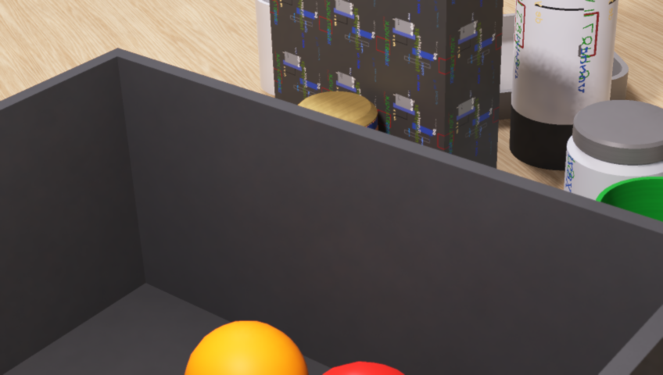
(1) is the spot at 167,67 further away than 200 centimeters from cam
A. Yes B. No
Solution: B.
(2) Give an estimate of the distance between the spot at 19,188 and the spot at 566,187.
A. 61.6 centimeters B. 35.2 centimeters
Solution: B.
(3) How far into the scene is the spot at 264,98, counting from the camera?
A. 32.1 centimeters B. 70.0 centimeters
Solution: B.
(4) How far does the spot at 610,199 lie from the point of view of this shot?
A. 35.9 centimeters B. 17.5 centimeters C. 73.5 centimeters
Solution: C.
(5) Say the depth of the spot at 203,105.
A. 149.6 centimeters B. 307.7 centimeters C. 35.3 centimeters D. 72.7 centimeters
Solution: D.
